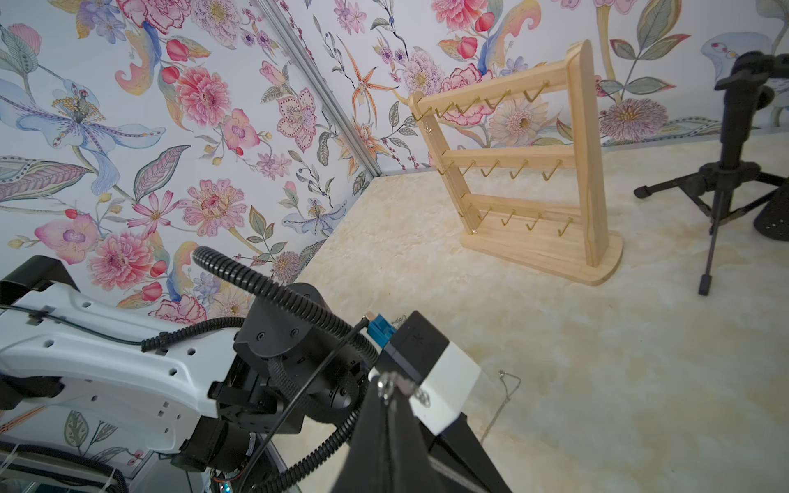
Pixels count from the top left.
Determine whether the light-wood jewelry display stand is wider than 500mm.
No
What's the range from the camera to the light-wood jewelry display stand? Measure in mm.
409mm
